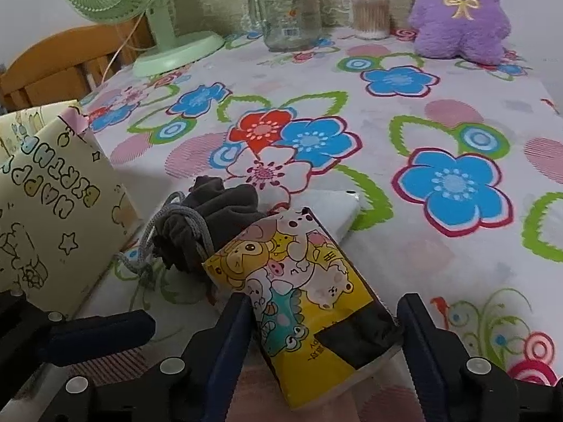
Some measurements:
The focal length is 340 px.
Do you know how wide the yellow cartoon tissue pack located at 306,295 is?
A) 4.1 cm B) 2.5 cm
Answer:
A
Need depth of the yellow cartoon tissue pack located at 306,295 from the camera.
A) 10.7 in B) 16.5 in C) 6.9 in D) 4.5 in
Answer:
D
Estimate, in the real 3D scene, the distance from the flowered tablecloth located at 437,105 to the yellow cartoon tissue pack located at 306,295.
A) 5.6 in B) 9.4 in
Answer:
B
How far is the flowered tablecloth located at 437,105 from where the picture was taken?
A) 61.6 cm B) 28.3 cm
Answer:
B
